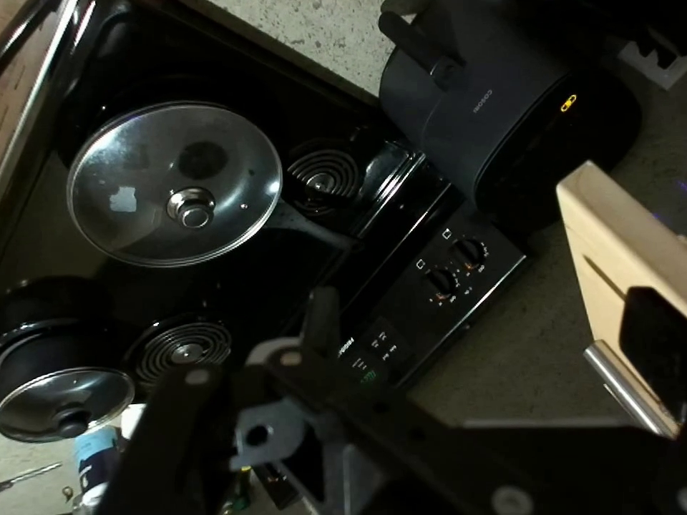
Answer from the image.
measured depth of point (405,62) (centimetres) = 80.3
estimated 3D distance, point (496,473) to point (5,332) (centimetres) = 95.8
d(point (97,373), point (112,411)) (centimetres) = 11.4
